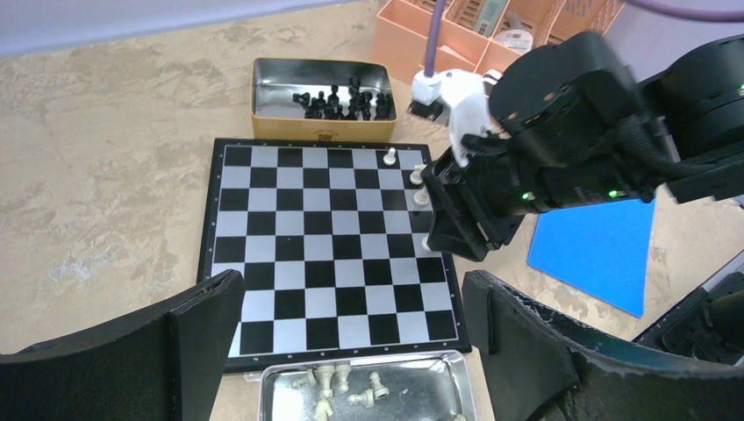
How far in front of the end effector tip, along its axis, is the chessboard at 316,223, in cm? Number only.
20.7
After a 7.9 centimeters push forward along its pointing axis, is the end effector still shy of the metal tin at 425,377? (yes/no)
No
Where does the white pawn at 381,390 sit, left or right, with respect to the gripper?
right
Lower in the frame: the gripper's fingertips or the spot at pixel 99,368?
The spot at pixel 99,368
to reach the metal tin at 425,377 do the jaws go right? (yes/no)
Yes
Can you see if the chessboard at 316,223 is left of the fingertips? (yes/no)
Yes
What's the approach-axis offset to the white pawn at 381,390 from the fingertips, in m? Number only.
0.038
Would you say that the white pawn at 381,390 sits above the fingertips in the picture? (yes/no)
No
